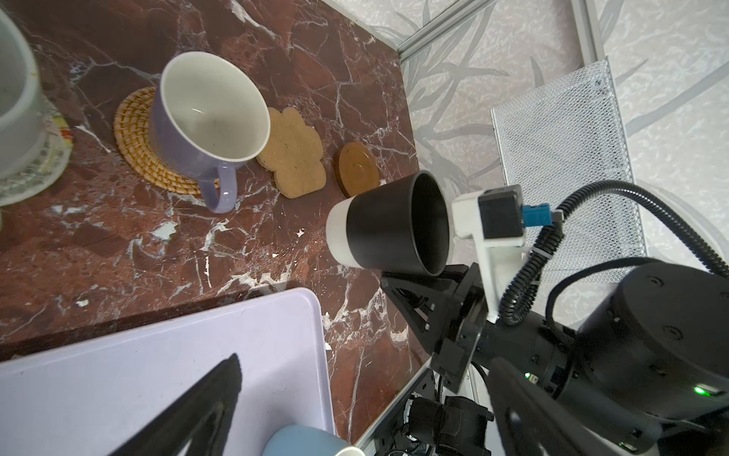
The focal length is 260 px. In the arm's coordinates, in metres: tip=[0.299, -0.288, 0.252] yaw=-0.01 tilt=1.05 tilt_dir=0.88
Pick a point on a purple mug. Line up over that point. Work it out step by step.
Purple mug: pixel (205, 118)
Where the gripper would land: (178, 332)
Error right in the picture: about -0.012 m (measured in the arm's xy plane; from this camera angle, the point appears right of the landing spot)
Error up in the picture: about 0.209 m
Picture right, in the arm's axes = (cos(yaw), sin(yaw)) = (cos(-0.01), sin(-0.01)) = (1.000, -0.010)
Picture up, in the arm's axes = (-sin(yaw), cos(yaw)) = (0.010, 1.000)
Move = error right * picture right + error up * picture up = -0.012 * (1.000, -0.010) + 0.209 * (0.010, 1.000) = (-0.010, 0.209) m
Goal = tip + move = (0.299, -0.288) + (-0.010, 0.209) = (0.289, -0.079) m
Distance to move = sqrt((-0.010)^2 + 0.209^2) = 0.209 m
Lined up before the move (within 0.02 m)? 0.209 >= 0.02, so no
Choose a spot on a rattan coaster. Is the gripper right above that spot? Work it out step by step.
Rattan coaster: pixel (134, 158)
Where the gripper would land: (178, 332)
Error right in the picture: about -0.059 m
Error up in the picture: about 0.148 m
Picture right, in the arm's axes = (cos(yaw), sin(yaw)) = (cos(-0.01), sin(-0.01)) = (1.000, -0.010)
Picture up, in the arm's axes = (-sin(yaw), cos(yaw)) = (0.010, 1.000)
Move = error right * picture right + error up * picture up = -0.059 * (1.000, -0.010) + 0.148 * (0.010, 1.000) = (-0.058, 0.149) m
Goal = tip + move = (0.299, -0.288) + (-0.058, 0.149) = (0.241, -0.139) m
Distance to move = sqrt((-0.058)^2 + 0.149^2) = 0.160 m
Lined up (within 0.02 m)? 0.160 >= 0.02, so no
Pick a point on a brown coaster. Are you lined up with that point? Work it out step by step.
Brown coaster: pixel (357, 169)
Where the gripper would land: (178, 332)
Error right in the picture: about 0.236 m
Error up in the picture: about 0.245 m
Picture right, in the arm's axes = (cos(yaw), sin(yaw)) = (cos(-0.01), sin(-0.01)) = (1.000, -0.010)
Picture up, in the arm's axes = (-sin(yaw), cos(yaw)) = (0.010, 1.000)
Move = error right * picture right + error up * picture up = 0.236 * (1.000, -0.010) + 0.245 * (0.010, 1.000) = (0.238, 0.243) m
Goal = tip + move = (0.299, -0.288) + (0.238, 0.243) = (0.537, -0.045) m
Distance to move = sqrt(0.238^2 + 0.243^2) = 0.340 m
Lined up (within 0.02 m)? 0.340 >= 0.02, so no
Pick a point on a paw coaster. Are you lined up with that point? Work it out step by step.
Paw coaster: pixel (293, 160)
Where the gripper would land: (178, 332)
Error right in the picture: about 0.105 m
Error up in the picture: about 0.211 m
Picture right, in the arm's axes = (cos(yaw), sin(yaw)) = (cos(-0.01), sin(-0.01)) = (1.000, -0.010)
Picture up, in the arm's axes = (-sin(yaw), cos(yaw)) = (0.010, 1.000)
Move = error right * picture right + error up * picture up = 0.105 * (1.000, -0.010) + 0.211 * (0.010, 1.000) = (0.107, 0.210) m
Goal = tip + move = (0.299, -0.288) + (0.107, 0.210) = (0.406, -0.078) m
Distance to move = sqrt(0.107^2 + 0.210^2) = 0.236 m
Lined up (within 0.02 m)? 0.236 >= 0.02, so no
